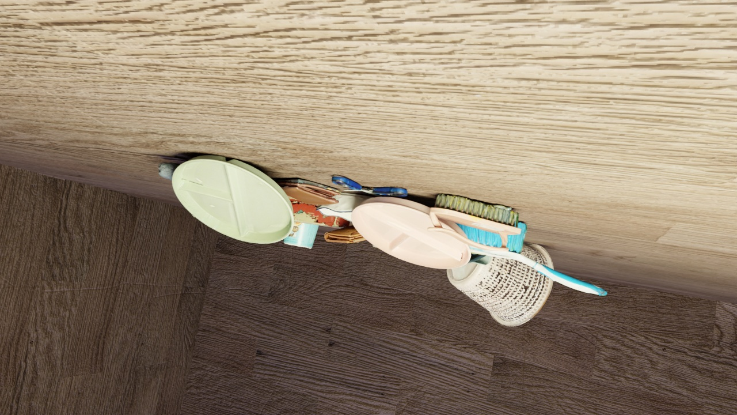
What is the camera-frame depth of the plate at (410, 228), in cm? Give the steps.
Edge pixels: (351, 214), (470, 254)
Real size across the line of sight ≈ 23.1 cm
Size in pixels = √((470 − 351)² + (254 − 214)²) = 126 px
Focal length ≈ 530 px
Distance = focal length × real size ÷ size in pixels = 530 × 23.1 ÷ 126 = 97.2 cm
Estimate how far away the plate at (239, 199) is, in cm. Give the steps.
Edge pixels: (175, 168), (292, 228)
Real size across the line of sight ≈ 23.6 cm
Size in pixels = √((292 − 175)² + (228 − 168)²) = 131 px
Distance = focal length × real size ÷ size in pixels = 530 × 23.6 ÷ 131 = 95.5 cm
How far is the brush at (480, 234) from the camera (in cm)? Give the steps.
Edge pixels: (434, 206), (526, 229)
Real size across the line of sight ≈ 15.1 cm
Size in pixels = √((526 − 434)² + (229 − 206)²) = 95 px
Distance = focal length × real size ÷ size in pixels = 530 × 15.1 ÷ 95 = 84.2 cm
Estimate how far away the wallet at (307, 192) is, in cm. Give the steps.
Edge pixels: (275, 179), (338, 194)
Real size across the line of sight ≈ 12.7 cm
Size in pixels = √((338 − 275)² + (194 − 179)²) = 65 px
Distance = focal length × real size ÷ size in pixels = 530 × 12.7 ÷ 65 = 103.6 cm
